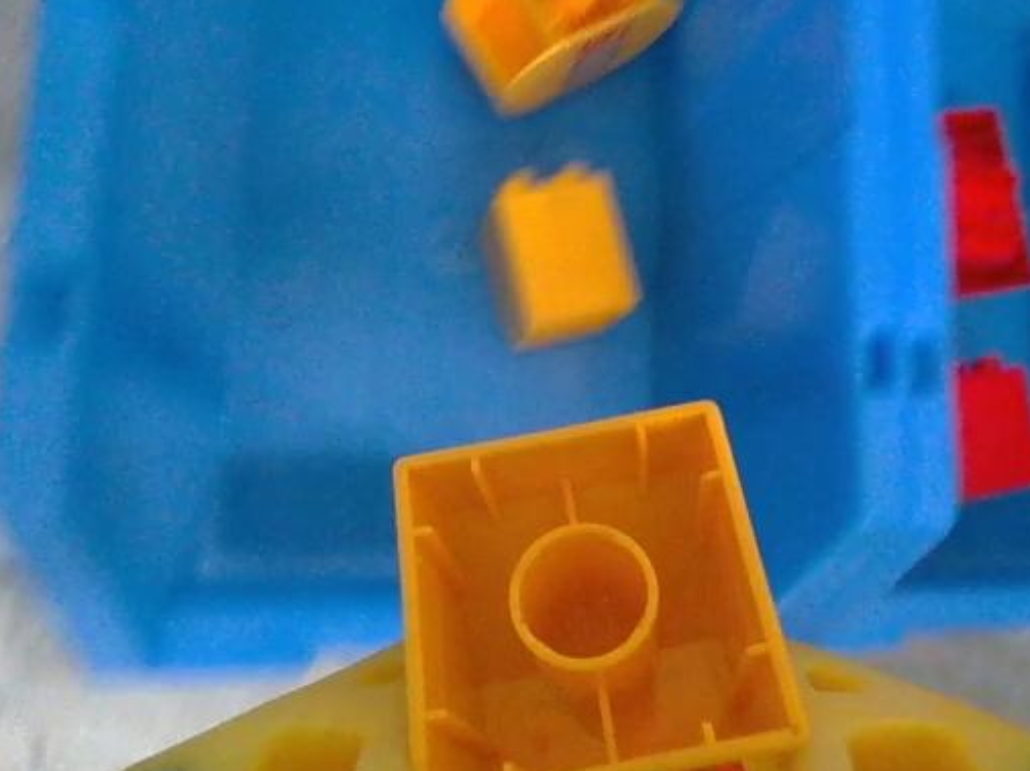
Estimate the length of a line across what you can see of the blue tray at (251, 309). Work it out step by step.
Physical size ≈ 16.6 cm
Edge pixels: (13, 283), (945, 283)
Apparent size = 945 - 13 = 932 px
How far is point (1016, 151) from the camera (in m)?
0.304
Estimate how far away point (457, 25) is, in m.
0.228
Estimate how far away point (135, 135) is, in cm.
15.2
